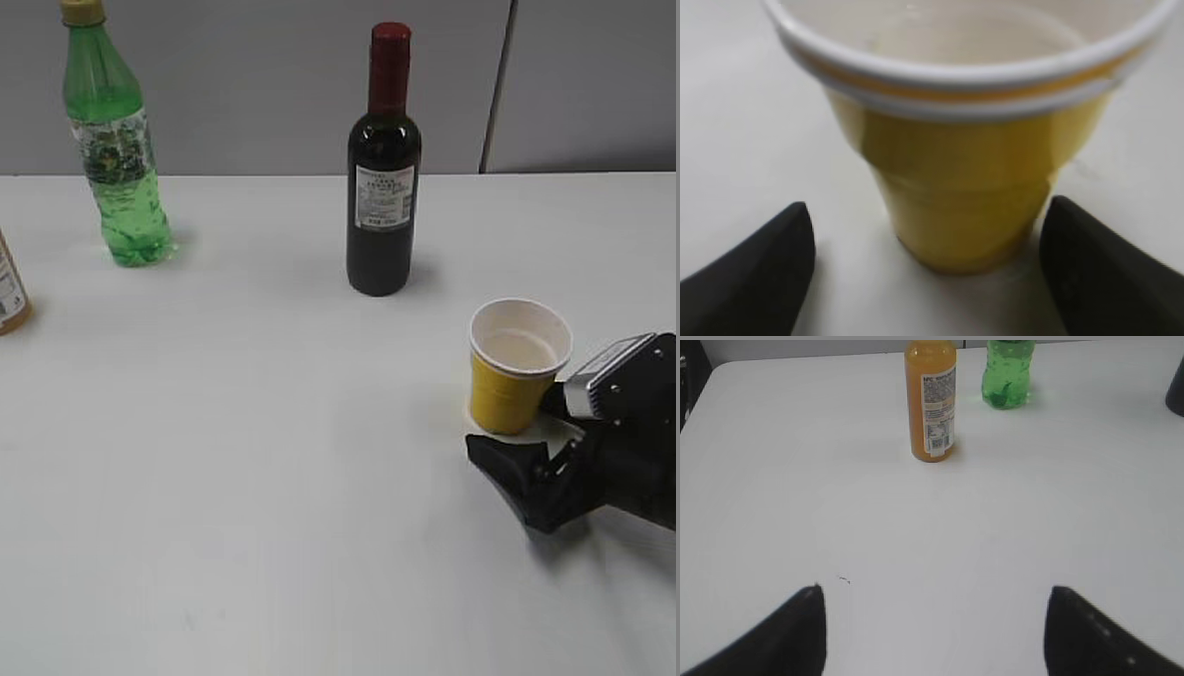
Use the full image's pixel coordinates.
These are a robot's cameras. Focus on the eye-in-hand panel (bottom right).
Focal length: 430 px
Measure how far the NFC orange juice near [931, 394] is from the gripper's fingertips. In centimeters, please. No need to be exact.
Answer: 34
